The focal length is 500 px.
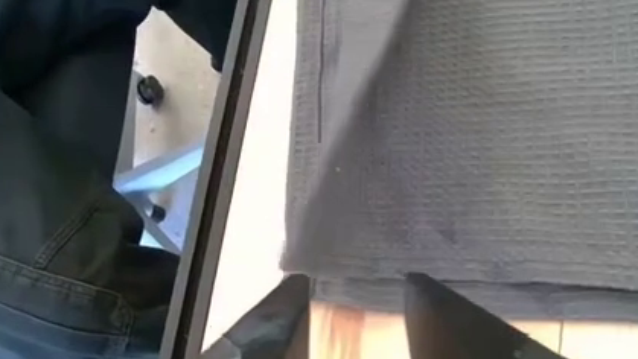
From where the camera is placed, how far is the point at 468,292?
166mm

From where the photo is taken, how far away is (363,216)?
0.179 meters

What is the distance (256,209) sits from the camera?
0.693 feet

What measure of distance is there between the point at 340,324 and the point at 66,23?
0.437 meters

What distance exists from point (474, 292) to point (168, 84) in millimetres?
1217

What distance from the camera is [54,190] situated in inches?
16.03

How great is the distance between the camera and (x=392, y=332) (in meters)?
0.175

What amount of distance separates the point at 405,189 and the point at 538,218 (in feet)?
0.144

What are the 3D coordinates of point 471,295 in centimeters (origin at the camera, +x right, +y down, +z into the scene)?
(5.2, 4.0, 16.7)

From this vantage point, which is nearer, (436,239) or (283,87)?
(436,239)

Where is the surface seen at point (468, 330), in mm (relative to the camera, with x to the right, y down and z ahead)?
(23, 24, 76)

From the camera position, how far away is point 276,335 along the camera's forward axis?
0.071m

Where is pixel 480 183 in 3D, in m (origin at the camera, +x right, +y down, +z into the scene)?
(0.054, 0.001, 0.166)

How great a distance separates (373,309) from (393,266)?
1.8 centimetres

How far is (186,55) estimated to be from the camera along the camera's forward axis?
1272mm

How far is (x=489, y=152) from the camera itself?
16.9 cm

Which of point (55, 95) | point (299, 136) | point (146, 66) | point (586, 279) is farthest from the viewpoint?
point (146, 66)

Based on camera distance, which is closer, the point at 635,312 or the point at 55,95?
the point at 635,312

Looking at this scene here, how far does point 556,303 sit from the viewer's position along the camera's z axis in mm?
157

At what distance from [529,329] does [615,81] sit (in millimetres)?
85

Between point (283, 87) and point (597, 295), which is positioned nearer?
point (597, 295)

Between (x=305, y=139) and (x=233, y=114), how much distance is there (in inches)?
1.85

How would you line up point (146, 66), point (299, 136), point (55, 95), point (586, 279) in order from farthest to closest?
point (146, 66)
point (55, 95)
point (299, 136)
point (586, 279)
